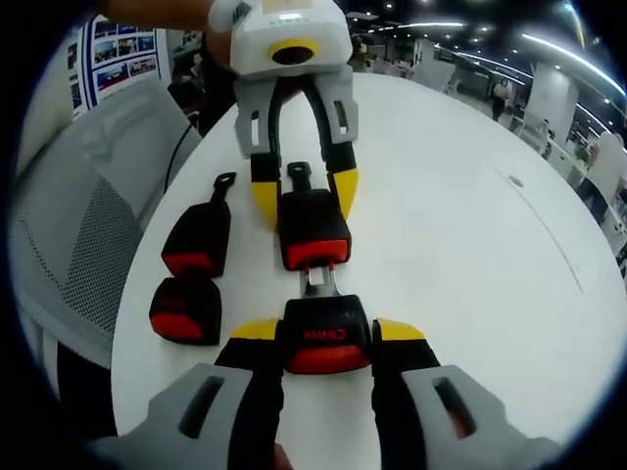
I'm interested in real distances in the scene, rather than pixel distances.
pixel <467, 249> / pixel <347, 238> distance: 13.9 centimeters.
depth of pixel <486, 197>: 23.0 centimeters.
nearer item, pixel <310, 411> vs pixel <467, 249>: Pixel <310, 411>.
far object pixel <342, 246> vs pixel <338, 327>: Pixel <342, 246>.
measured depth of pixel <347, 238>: 14.4 centimeters.
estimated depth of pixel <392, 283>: 15.3 centimeters.
